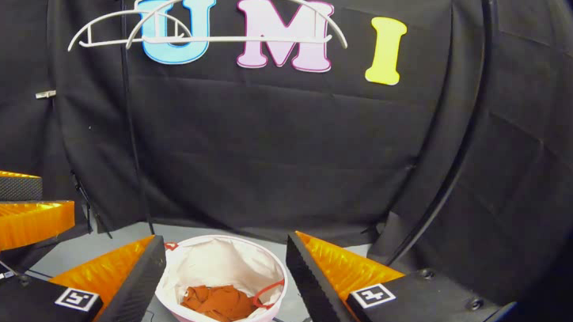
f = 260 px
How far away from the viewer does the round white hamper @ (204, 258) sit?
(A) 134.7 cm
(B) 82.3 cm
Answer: B
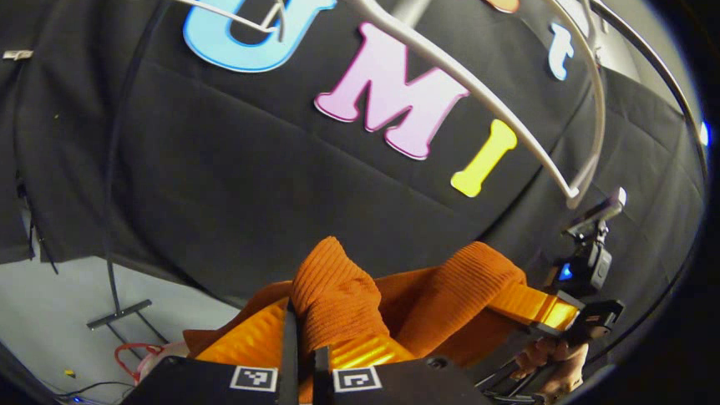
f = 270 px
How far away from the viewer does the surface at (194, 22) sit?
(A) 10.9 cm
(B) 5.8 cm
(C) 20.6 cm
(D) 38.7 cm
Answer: D
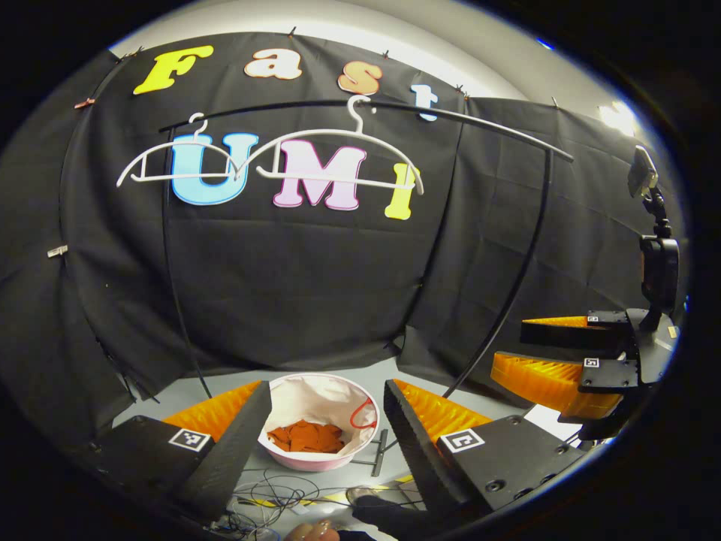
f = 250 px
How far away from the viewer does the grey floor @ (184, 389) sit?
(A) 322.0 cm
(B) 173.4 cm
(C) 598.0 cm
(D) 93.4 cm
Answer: D
